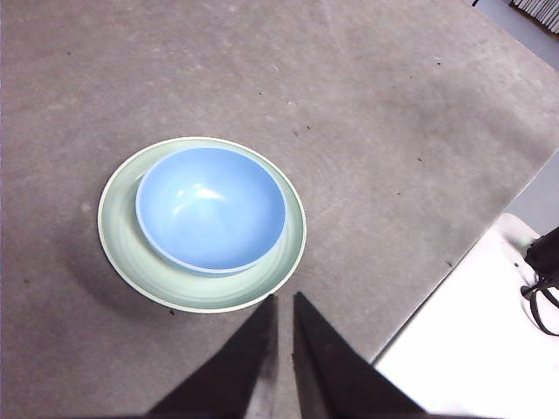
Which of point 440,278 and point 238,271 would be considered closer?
point 238,271

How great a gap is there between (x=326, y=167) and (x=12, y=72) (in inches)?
14.92

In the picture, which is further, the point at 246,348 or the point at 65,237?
the point at 65,237

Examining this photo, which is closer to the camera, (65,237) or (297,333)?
(297,333)

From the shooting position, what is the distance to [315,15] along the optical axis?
2.263 ft

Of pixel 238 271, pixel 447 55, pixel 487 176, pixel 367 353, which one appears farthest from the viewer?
pixel 447 55

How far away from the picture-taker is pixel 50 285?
342 millimetres

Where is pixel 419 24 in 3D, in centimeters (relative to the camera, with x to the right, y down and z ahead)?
(26.0, -36.1, 77.6)

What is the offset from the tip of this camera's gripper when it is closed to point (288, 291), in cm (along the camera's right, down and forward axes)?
(0.2, 5.4, 28.0)

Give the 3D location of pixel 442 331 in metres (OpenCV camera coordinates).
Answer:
(0.166, 0.129, 0.424)

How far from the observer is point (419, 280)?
0.453m

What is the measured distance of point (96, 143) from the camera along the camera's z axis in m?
0.432

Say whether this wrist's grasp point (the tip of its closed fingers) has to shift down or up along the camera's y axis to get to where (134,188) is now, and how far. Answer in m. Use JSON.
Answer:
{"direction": "up", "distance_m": 0.051}

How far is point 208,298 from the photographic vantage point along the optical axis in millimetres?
361

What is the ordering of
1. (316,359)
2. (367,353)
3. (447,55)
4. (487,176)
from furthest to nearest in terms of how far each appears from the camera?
(447,55)
(487,176)
(367,353)
(316,359)

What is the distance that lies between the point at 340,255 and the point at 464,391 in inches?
7.08

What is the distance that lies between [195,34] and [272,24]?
0.137 m

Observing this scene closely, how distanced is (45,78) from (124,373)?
13.65 inches

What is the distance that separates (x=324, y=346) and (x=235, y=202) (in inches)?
13.53

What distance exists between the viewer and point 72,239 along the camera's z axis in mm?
369

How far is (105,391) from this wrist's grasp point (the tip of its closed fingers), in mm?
263

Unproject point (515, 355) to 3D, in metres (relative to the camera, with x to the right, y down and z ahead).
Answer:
(0.250, 0.159, 0.433)

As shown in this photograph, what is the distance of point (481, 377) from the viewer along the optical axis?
408 mm

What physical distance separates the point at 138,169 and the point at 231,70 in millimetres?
223

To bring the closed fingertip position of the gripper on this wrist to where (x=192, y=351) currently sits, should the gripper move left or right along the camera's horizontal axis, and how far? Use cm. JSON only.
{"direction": "left", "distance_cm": 8.2}

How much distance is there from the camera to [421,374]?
0.391m

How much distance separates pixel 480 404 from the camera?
39.2 centimetres
